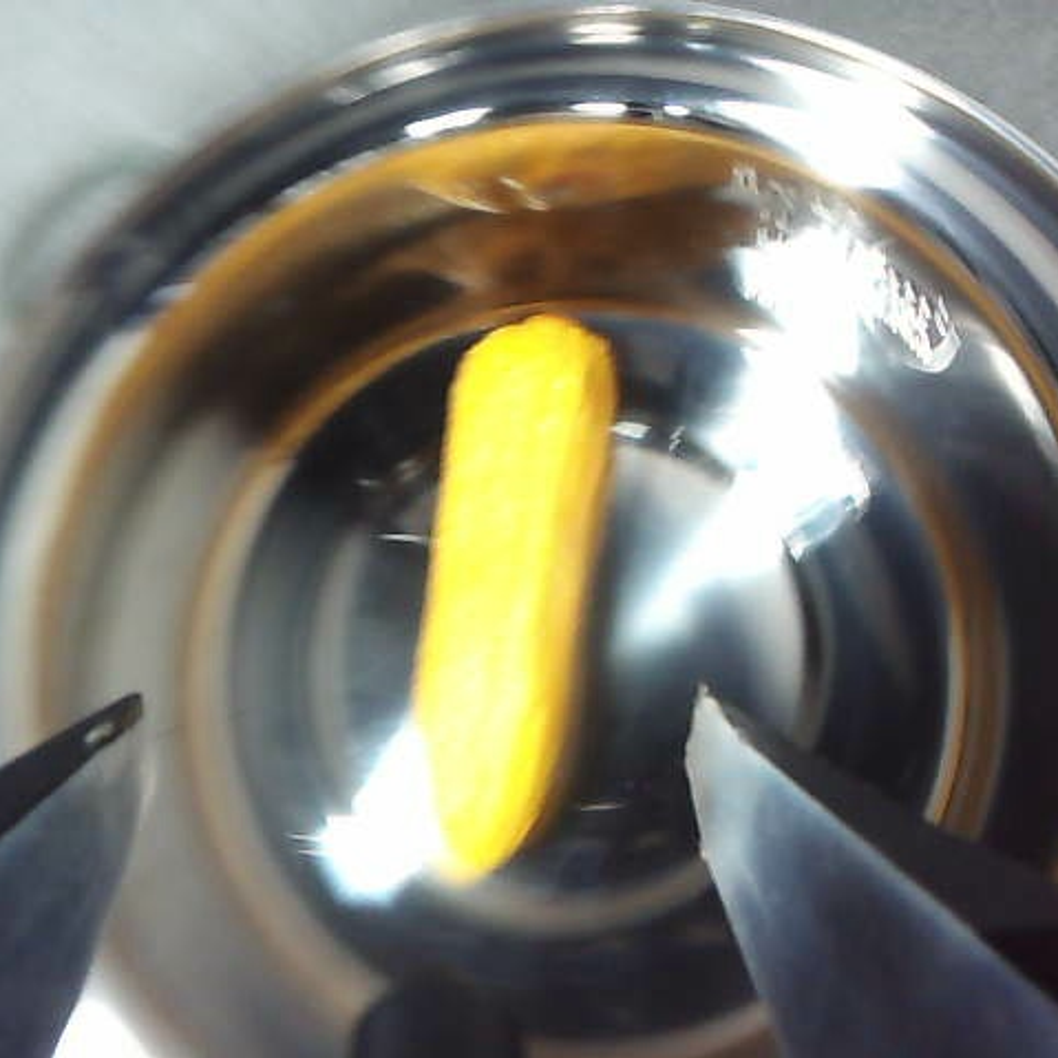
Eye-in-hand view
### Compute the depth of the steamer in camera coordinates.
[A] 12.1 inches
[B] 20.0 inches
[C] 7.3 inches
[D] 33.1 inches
[C]

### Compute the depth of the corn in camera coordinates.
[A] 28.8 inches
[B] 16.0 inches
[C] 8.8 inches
[C]

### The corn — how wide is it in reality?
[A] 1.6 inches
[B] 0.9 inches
[A]

